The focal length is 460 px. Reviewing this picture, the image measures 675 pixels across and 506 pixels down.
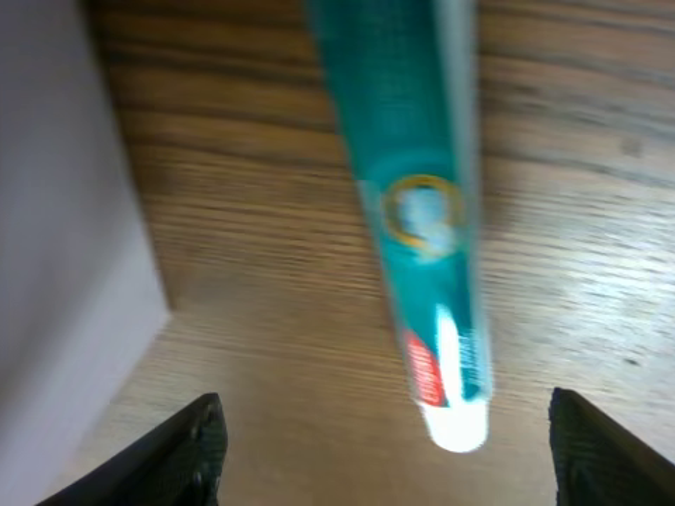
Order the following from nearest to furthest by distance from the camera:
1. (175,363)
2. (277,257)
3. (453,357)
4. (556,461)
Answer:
(556,461), (453,357), (277,257), (175,363)

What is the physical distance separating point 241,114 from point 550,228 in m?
0.08

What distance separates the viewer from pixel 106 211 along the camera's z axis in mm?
116

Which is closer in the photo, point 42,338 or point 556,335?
point 42,338

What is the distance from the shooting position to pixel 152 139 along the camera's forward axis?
11.6 cm

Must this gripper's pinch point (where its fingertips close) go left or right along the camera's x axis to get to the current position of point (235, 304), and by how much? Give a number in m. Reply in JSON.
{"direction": "left", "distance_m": 0.039}

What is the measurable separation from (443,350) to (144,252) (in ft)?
0.29

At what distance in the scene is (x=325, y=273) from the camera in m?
0.13

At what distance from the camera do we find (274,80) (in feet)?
0.33

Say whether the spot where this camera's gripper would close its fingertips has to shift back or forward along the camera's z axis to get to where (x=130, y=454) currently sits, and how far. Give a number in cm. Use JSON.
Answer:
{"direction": "back", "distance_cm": 2.3}

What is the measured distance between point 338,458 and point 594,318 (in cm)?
11.3

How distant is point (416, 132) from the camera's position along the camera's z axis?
84 millimetres

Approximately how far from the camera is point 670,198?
0.313 ft

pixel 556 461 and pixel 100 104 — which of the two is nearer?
pixel 556 461

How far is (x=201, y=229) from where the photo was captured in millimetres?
129

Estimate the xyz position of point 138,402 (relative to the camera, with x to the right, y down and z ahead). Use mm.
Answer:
(-77, 59, 185)

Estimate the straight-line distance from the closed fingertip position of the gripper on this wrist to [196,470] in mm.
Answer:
35

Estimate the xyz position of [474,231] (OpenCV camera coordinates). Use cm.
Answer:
(3.4, -0.5, 11.1)

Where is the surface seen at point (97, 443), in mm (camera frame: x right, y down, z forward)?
(-106, 84, 210)

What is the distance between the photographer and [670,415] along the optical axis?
5.19 inches

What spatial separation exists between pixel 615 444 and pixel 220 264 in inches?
4.16

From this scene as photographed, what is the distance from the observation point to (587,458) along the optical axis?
7.4 cm

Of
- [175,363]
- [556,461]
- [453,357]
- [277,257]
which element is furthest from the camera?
[175,363]

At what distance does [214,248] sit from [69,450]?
0.194 ft

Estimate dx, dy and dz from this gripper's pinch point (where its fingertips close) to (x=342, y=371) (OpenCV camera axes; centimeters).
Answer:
(-0.6, 0.5, 5.6)

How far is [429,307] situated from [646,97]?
6.2cm

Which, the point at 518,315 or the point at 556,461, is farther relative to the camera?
the point at 518,315
